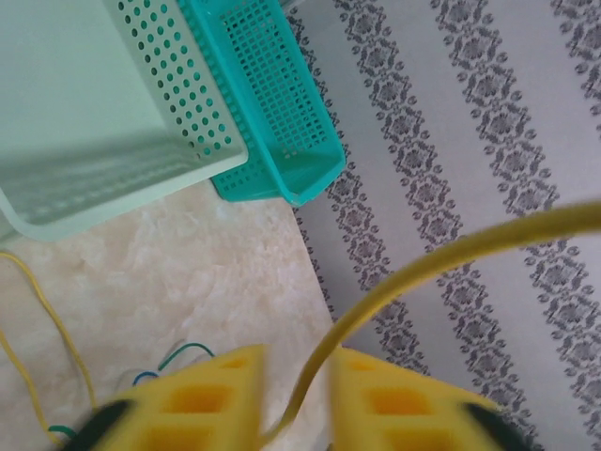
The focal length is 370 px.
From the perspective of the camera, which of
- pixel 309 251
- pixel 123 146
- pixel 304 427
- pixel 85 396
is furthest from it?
pixel 309 251

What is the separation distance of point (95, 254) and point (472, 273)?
0.536m

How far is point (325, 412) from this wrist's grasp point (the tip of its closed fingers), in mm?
489

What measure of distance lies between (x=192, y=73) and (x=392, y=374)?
390mm

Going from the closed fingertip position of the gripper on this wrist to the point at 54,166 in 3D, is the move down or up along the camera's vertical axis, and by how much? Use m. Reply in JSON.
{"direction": "up", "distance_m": 0.085}

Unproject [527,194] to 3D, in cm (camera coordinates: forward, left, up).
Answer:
(54.0, -34.4, 5.1)

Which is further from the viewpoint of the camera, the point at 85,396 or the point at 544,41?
the point at 544,41

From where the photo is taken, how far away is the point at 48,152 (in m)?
0.298

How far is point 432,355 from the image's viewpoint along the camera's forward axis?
63.8 centimetres

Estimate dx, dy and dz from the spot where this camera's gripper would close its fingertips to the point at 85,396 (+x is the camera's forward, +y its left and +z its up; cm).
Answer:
(17.4, 15.4, -8.9)

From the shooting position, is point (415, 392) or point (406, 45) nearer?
point (415, 392)

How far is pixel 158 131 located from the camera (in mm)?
411

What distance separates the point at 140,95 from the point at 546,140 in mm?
541

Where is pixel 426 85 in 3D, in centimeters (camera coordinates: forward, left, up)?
(57.9, -20.9, 22.6)

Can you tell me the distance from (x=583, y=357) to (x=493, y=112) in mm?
385

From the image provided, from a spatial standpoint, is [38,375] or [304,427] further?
[304,427]

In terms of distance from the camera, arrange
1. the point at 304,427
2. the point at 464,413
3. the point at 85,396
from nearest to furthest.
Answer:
the point at 464,413
the point at 85,396
the point at 304,427

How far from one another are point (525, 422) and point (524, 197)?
0.360 meters

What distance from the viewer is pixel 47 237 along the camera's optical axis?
0.659ft

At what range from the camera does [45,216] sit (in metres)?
0.212

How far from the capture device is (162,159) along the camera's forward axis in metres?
0.402

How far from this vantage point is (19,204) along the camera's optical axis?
0.268 m

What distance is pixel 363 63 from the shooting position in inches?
24.29

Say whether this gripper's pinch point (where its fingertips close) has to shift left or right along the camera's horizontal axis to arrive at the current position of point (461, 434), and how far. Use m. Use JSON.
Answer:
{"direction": "right", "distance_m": 0.025}

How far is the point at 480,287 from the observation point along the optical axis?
0.588 meters

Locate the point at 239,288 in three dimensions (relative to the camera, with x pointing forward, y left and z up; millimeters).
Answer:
(453, 66, -74)

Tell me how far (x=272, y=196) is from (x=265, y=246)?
11.0 cm
